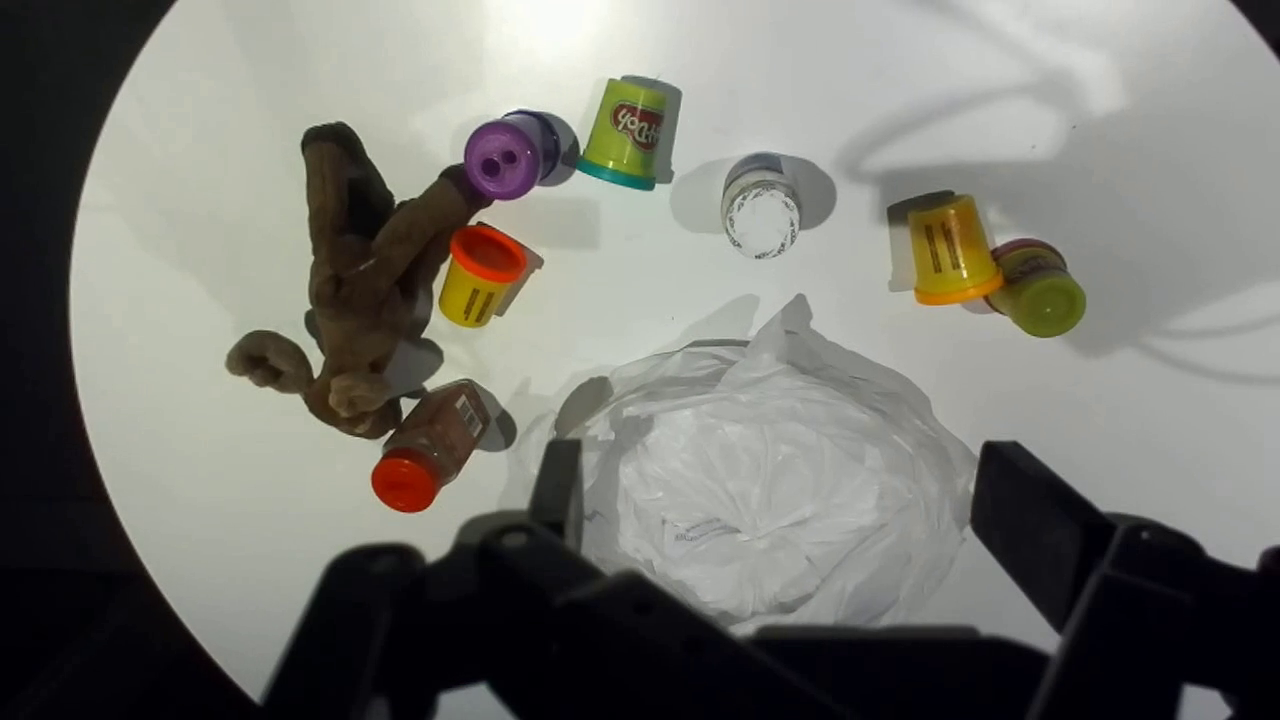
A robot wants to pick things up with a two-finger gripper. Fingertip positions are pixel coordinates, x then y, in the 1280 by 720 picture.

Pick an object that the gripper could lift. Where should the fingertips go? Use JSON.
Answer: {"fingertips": [[484, 103], [544, 200]]}

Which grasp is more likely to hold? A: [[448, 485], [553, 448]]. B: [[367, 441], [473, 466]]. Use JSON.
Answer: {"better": "B", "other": "finger_hits_object"}

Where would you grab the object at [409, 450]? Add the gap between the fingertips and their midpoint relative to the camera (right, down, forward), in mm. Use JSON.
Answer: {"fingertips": [[393, 424], [455, 486]], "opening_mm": 61, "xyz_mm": [-149, 62, 499]}

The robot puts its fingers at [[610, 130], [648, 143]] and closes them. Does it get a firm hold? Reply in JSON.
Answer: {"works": false, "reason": "too_narrow"}

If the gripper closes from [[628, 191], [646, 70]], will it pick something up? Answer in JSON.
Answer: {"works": true}

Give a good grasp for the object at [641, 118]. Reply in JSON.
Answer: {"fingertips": [[578, 119], [680, 155]]}

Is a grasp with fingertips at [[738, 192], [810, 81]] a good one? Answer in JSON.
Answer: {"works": false, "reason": "finger_hits_object"}

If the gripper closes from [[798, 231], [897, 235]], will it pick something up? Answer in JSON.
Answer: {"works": false, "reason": "finger_hits_object"}

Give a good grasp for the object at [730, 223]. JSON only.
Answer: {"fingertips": [[703, 209], [815, 203]]}

